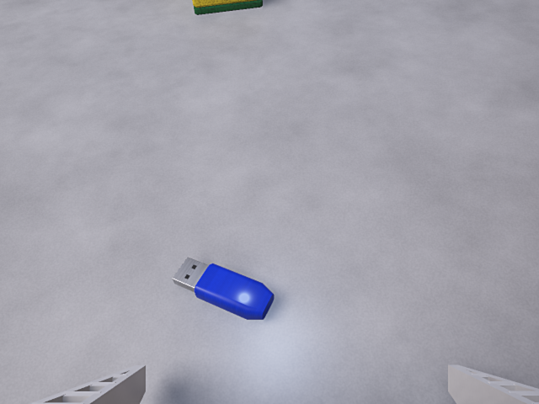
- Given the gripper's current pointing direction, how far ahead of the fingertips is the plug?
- around 0.023 m
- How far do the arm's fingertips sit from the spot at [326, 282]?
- around 0.044 m
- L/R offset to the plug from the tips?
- left 0.027 m
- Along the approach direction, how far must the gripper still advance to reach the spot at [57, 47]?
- around 0.189 m
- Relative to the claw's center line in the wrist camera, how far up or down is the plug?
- up 0.026 m
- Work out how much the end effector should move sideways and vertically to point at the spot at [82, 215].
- left 0.105 m, up 0.055 m
